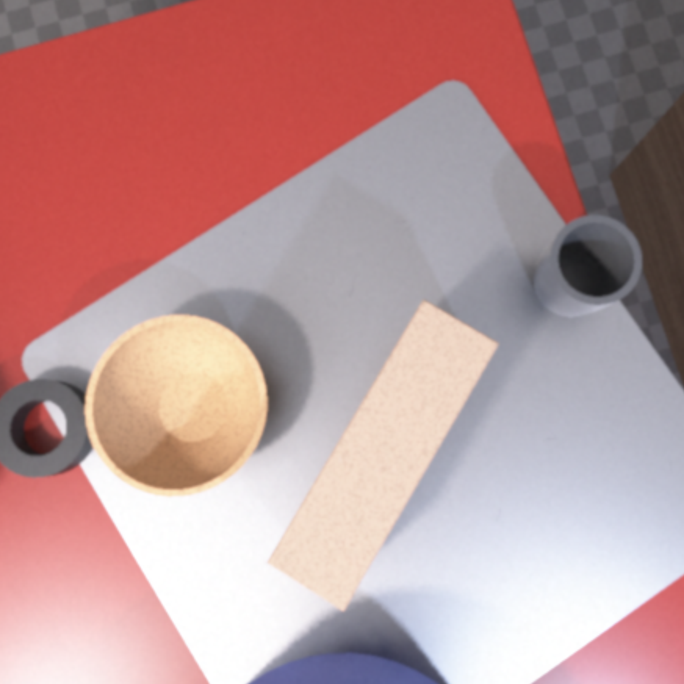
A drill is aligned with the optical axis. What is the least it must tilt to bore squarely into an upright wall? 83 degrees
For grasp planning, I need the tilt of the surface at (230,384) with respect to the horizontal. 45 degrees
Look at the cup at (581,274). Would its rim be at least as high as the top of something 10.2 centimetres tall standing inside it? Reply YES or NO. NO
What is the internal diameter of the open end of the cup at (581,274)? 4.0 centimetres
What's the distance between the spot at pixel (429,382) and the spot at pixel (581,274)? 15.2 centimetres
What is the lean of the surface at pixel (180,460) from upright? 41 degrees
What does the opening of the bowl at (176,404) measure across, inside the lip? 9.0 centimetres
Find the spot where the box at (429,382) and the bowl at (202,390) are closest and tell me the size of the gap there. 3.8 centimetres
